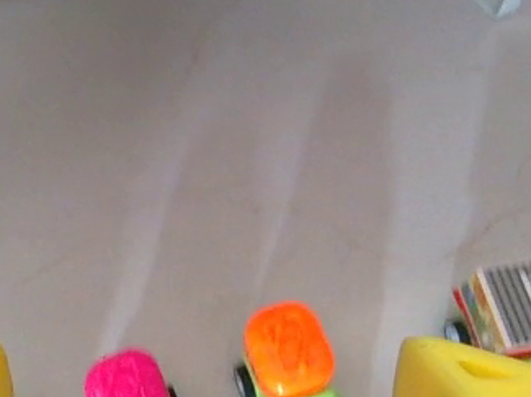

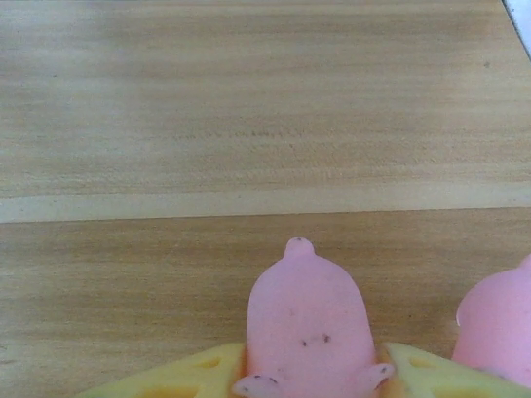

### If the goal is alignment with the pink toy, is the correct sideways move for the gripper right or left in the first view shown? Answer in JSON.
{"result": "left"}

